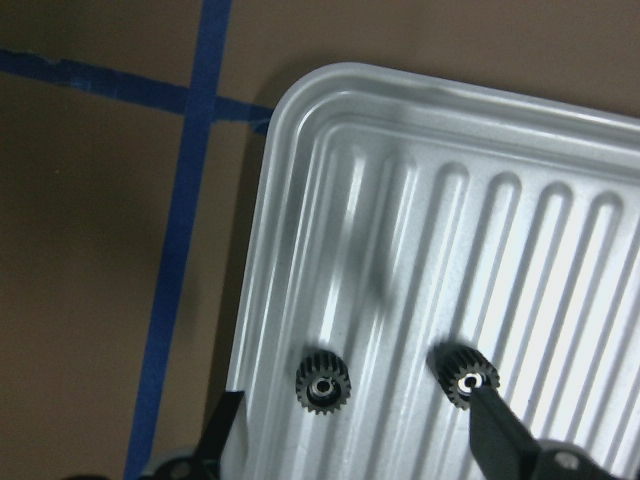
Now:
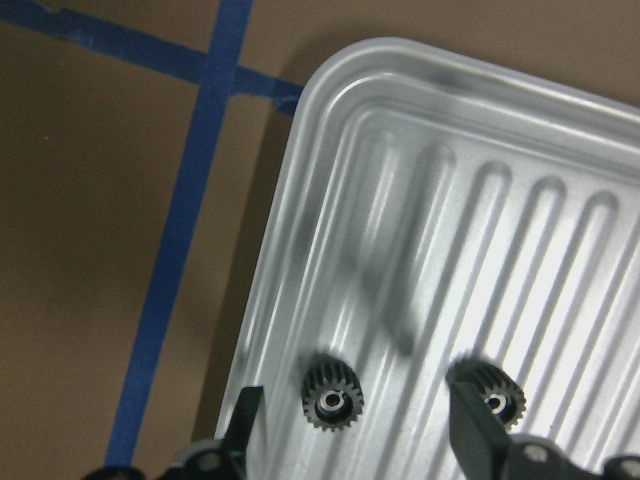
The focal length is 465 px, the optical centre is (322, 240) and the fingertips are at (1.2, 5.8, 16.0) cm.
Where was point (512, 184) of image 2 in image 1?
[470, 182]
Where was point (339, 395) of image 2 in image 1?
[329, 381]
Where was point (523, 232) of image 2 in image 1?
[485, 224]
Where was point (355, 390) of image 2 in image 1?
[341, 376]
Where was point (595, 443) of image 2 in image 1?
[573, 415]
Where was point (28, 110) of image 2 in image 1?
[38, 148]
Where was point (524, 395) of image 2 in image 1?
[498, 372]
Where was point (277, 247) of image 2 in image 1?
[263, 252]
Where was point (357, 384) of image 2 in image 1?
[344, 371]
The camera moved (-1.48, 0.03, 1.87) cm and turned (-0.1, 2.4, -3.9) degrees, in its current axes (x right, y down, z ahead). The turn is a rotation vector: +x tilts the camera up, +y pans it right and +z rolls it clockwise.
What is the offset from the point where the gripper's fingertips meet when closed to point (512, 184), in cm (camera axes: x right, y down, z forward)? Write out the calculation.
Match in image 1: (470, 182)
Lens distortion: small
With the camera's turn undone = (470, 182) rotated by (0.1, -2.4, 3.9) degrees = (452, 191)
Parallax in x = 452 − 512 = -60 px
Pixels from centre = 452 − 322 = 130 px
Depth = (focal length × move right − pixels from centre × move ahead) / parallax = (465 × (-1.48) − 130 × 1.87) / (-60) = (-688.2 − 243.1) / (-60) = -931.3 / (-60) = 15.5 cm
Right of the camera = (x − centre x) × depth / focal length = (512 − 322) × 15.5 / 465 = 6.3 cm
Down from the camera = (y − centre y) × depth / focal length = (184 − 240) × 15.5 / 465 = -1.9 cm
Offset = (right, down, depth) − fingertips = (6.3, -1.9, 15.5) − (1.2, 5.8, 16.0) = (5.1, -7.7, -0.5) cm
If I closed now, would that point be between the fingertips? no
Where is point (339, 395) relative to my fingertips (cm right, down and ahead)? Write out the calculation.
Match in image 1: (329, 381)
Lens distortion: small
With the camera's turn undone = (329, 381) rotated by (0.1, -2.4, 3.9) degrees = (300, 380)
Parallax in x = 300 − 339 = -39 px
Pixels from centre = 300 − 322 = -22 px
Depth = (focal length × move right − pixels from centre × move ahead) / parallax = (465 × (-1.48) − (-22) × 1.87) / (-39) = (-688.2 − (-41.14)) / (-39) = -647.06 / (-39) = 16.6 cm
Right of the camera = (x − centre x) × depth / focal length = (339 − 322) × 16.6 / 465 = 0.6 cm
Down from the camera = (y − centre y) × depth / focal length = (395 − 240) × 16.6 / 465 = 5.5 cm
Offset = (right, down, depth) − fingertips = (0.6, 5.5, 16.6) − (1.2, 5.8, 16.0) = (-0.6, -0.3, 0.6) cm
If I closed now, would that point be between the fingertips? maybe
